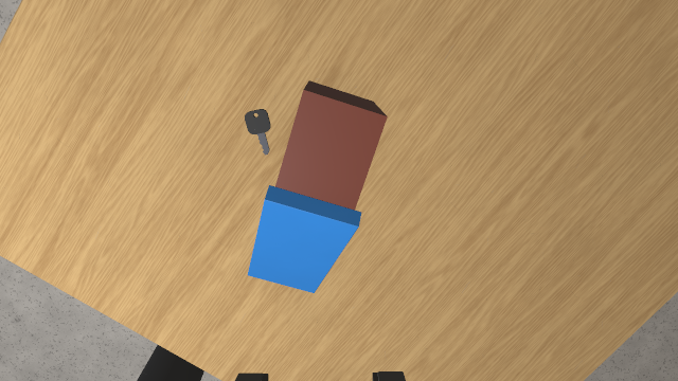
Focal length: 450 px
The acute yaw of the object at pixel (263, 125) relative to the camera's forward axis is 8°.
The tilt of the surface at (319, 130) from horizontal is 0°.
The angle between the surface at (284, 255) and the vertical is 48°.
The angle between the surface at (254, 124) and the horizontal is 0°.
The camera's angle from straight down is 17°.
